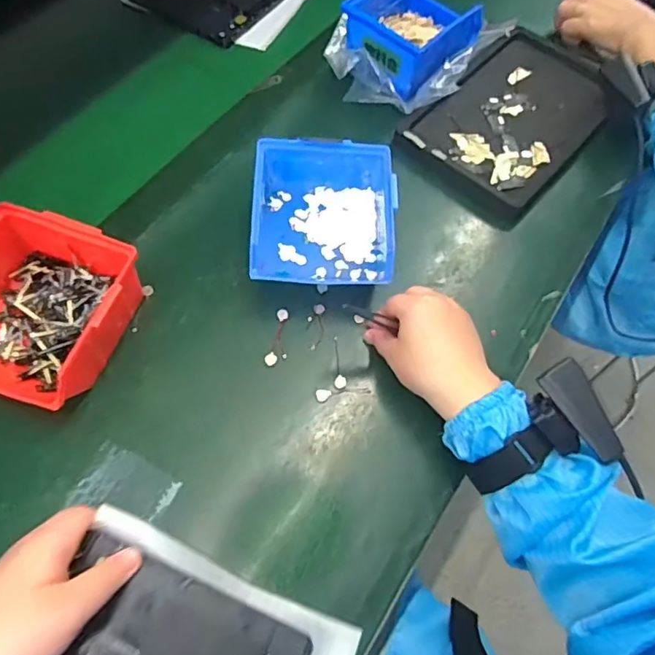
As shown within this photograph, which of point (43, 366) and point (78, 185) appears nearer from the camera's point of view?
point (43, 366)

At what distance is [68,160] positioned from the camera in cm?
54.0

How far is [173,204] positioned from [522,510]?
0.39m

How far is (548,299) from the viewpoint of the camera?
513 mm

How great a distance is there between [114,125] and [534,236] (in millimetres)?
440

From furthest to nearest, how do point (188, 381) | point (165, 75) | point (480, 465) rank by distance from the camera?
1. point (165, 75)
2. point (188, 381)
3. point (480, 465)

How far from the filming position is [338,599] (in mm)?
397

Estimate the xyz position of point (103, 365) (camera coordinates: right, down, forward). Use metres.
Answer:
(-0.181, 0.031, 0.452)

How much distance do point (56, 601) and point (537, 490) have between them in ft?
0.97

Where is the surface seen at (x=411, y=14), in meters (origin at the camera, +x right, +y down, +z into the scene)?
(0.100, -0.374, 0.665)

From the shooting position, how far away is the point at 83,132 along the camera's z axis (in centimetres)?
56.6

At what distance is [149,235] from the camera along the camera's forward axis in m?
0.51

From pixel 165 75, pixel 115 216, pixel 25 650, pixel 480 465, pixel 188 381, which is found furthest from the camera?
pixel 165 75

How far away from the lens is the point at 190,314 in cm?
49.0

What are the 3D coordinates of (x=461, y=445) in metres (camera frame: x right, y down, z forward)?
(0.095, 0.083, 0.396)

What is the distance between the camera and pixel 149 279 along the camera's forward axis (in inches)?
19.63

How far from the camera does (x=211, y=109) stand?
0.60 m

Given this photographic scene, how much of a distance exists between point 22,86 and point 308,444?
63.5cm

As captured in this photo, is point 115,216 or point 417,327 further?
point 115,216

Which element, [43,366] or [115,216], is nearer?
[43,366]

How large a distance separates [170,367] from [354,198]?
0.24m

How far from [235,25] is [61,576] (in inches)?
24.40

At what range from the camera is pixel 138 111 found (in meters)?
0.59
